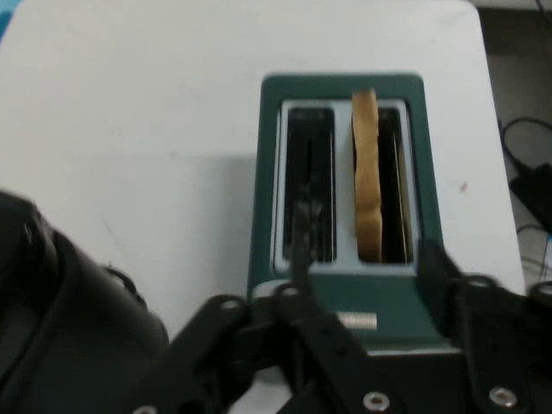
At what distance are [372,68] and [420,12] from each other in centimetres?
12.2

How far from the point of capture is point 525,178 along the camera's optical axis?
124.5 centimetres

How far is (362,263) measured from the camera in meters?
0.339

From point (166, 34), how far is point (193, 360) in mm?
641

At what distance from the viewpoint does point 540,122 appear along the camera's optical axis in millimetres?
1410

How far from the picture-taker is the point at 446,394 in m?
0.103

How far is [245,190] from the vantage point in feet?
1.832

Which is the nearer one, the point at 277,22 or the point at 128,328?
the point at 128,328

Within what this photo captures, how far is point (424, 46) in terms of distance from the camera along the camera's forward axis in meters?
0.666

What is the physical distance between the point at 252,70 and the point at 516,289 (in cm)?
38.5

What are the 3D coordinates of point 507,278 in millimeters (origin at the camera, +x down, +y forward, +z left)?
(67, 500, -217)

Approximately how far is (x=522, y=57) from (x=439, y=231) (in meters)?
1.411

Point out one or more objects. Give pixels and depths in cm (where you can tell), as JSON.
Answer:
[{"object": "toaster", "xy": [267, 171], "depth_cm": 37.7}, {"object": "coffee machine", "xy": [48, 328]}, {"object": "bread", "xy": [366, 171], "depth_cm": 32.9}]

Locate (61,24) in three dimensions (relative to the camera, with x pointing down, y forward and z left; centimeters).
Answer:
(-24.1, 70.3, 28.3)

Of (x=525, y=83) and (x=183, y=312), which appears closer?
(x=183, y=312)

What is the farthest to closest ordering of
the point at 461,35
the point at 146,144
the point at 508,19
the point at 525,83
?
the point at 508,19, the point at 525,83, the point at 461,35, the point at 146,144

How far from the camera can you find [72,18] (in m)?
0.709

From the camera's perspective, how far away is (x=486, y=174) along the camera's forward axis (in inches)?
22.11
